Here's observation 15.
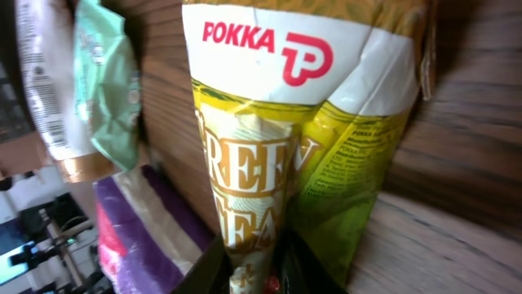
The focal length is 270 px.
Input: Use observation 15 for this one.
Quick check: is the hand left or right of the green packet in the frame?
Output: right
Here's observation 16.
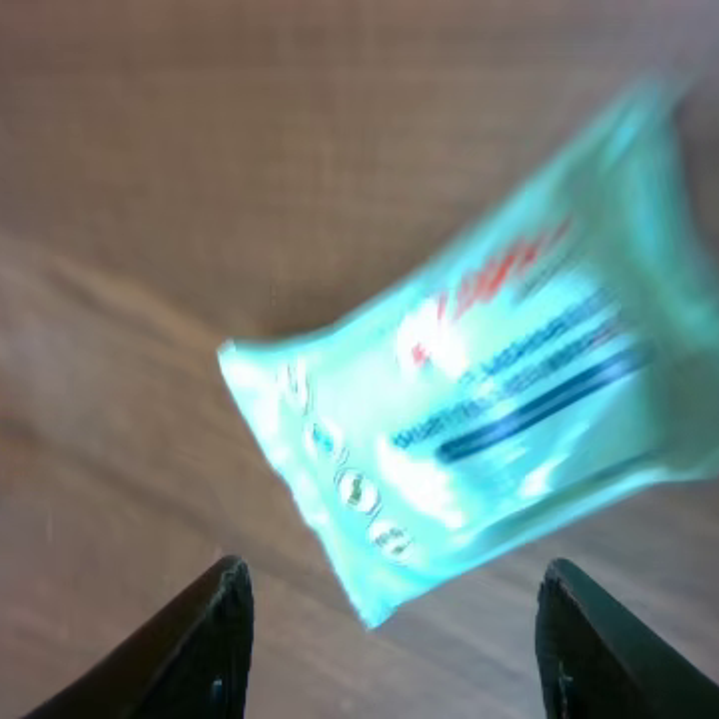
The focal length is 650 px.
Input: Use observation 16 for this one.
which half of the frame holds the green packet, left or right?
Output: right
